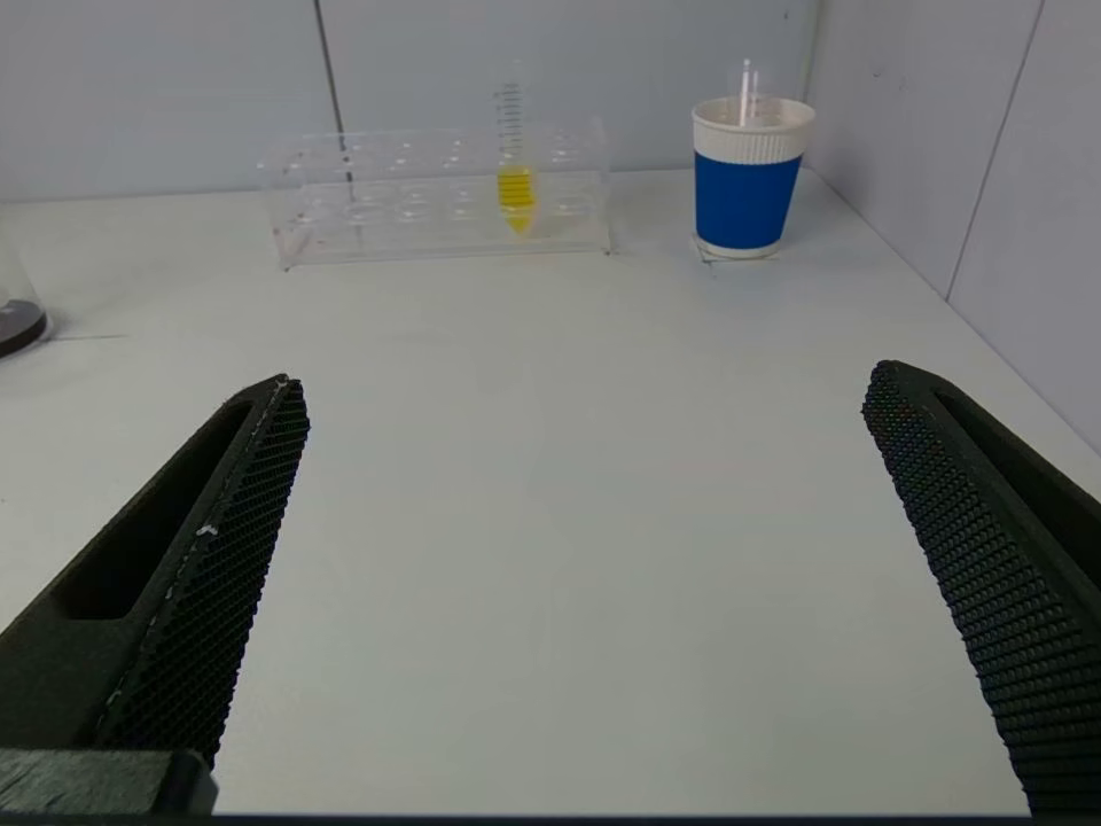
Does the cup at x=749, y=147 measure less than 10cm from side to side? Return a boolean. true
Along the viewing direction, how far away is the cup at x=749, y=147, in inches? It's roughly 18.0in from the lens.
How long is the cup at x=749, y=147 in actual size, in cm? around 10.5cm
